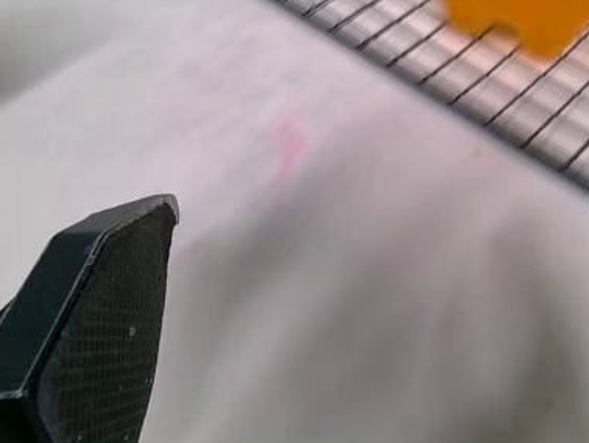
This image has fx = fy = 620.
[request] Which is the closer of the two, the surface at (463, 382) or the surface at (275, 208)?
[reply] Of the surface at (275, 208) and the surface at (463, 382), the one nearer the lens is the surface at (463, 382).
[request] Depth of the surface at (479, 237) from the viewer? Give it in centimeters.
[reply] The depth of the surface at (479, 237) is 15.9 centimetres.
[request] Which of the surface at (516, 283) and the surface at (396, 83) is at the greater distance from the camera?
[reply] Seen from the camera, of the surface at (516, 283) and the surface at (396, 83) the further one is the surface at (396, 83).
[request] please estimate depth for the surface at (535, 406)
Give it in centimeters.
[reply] The scene depth at the surface at (535, 406) is 13.2 centimetres.
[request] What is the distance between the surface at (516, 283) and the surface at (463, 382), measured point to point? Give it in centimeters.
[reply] The direct distance between the surface at (516, 283) and the surface at (463, 382) works out to 3.0 centimetres.
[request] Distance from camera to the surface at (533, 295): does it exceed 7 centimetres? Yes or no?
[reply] Yes.
